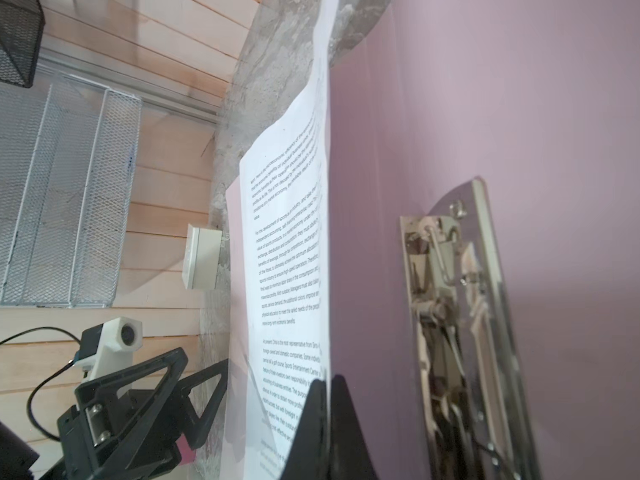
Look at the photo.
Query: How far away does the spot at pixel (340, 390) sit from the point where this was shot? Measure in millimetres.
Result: about 85 mm
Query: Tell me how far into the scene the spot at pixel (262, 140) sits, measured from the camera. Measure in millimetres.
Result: about 214 mm
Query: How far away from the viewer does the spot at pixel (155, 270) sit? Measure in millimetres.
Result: about 567 mm
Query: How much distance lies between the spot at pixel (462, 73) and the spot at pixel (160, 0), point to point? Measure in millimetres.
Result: about 516 mm
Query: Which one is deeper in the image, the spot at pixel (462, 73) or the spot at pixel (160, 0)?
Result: the spot at pixel (160, 0)
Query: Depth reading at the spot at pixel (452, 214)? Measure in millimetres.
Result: about 84 mm
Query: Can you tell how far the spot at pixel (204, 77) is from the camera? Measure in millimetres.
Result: about 556 mm
